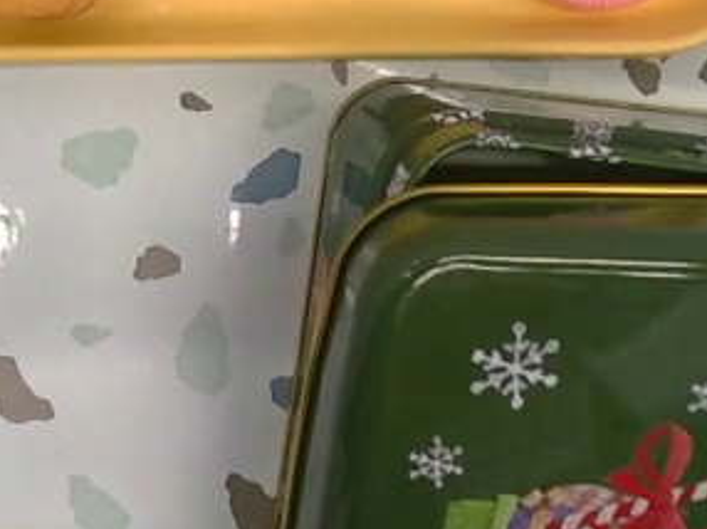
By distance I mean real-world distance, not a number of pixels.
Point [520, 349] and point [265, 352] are 0.079 m apart.
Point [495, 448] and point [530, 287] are 0.026 m apart.
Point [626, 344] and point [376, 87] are 0.077 m apart.
